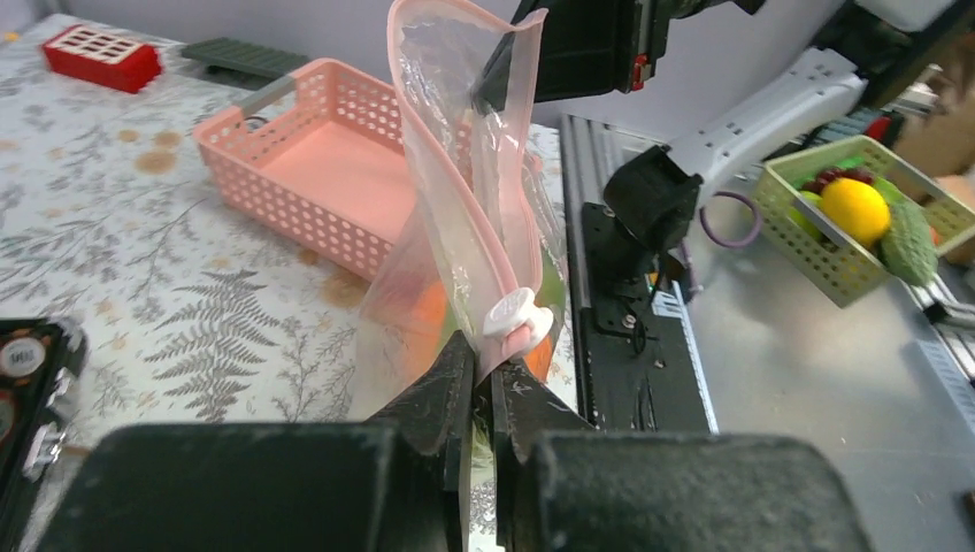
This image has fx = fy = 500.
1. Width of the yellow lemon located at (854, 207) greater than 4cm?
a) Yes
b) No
a
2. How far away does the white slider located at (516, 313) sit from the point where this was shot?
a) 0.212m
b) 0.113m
b
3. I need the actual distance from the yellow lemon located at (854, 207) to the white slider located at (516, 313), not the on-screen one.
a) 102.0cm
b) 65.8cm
b
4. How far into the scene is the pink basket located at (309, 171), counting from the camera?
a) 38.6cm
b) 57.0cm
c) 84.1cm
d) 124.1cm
b
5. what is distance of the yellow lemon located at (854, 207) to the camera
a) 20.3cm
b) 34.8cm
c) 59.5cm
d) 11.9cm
c
